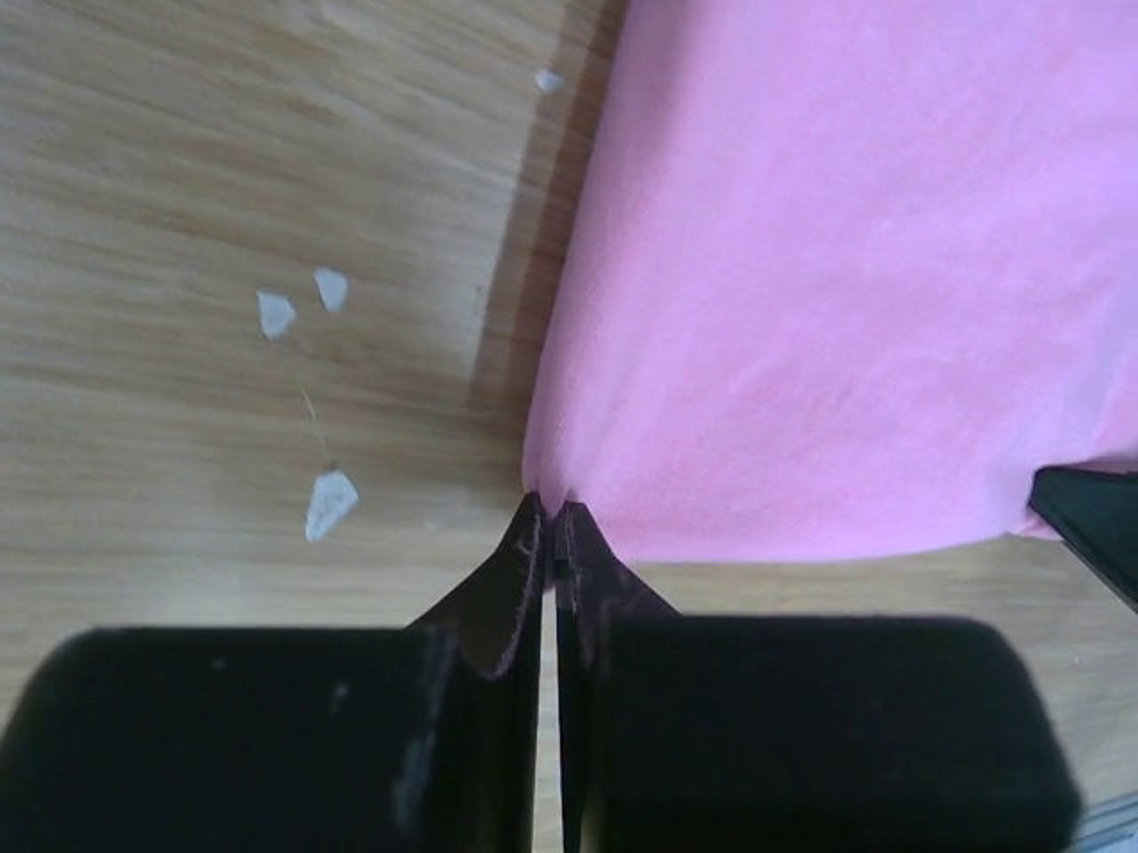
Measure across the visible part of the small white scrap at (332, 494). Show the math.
Real size ≈ 1.2 cm
Opposite edges: (307, 520), (347, 480)
Apparent size = √((347 − 307)² + (520 − 480)²) = 57 px
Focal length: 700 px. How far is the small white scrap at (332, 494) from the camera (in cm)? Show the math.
Distance = focal length × real size ÷ apparent size = 700 × 1.2 ÷ 57 = 14.7 cm
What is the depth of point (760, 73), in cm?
12.7
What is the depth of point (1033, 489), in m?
0.228
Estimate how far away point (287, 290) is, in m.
0.117
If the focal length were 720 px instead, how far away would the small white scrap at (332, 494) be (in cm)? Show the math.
Distance = focal length × real size ÷ apparent size = 720 × 1.2 ÷ 57 = 15.2 cm
